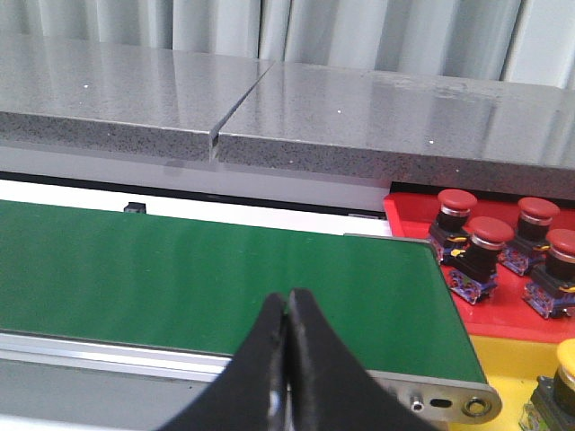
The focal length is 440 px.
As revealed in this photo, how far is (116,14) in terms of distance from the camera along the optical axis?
40.71 inches

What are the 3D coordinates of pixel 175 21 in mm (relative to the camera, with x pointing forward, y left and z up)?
(999, 259, 417)

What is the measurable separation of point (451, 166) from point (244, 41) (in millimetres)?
671

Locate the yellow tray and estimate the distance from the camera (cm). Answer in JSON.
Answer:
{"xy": [511, 367], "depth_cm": 32.3}

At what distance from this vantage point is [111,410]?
26.7cm

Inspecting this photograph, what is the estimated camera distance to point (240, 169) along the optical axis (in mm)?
542

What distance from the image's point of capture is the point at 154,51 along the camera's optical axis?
1011 mm

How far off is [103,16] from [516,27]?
90.9 cm

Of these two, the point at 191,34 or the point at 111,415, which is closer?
the point at 111,415

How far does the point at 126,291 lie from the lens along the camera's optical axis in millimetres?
286

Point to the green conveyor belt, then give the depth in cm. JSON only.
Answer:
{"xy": [216, 279], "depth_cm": 30.3}

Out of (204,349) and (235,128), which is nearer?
(204,349)

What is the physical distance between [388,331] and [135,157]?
40.5 cm

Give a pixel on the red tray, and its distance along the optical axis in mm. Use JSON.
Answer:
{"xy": [503, 314], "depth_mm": 389}

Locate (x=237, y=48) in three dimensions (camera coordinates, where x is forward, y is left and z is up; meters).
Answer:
(1.013, 0.122, 0.363)

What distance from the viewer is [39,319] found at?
259 millimetres

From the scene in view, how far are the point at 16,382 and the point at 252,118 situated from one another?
0.394 meters

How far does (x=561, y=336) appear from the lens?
12.88 inches

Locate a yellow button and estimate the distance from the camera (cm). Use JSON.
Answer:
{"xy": [561, 376], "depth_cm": 25.2}

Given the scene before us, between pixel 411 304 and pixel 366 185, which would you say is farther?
pixel 366 185

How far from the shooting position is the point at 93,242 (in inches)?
13.14
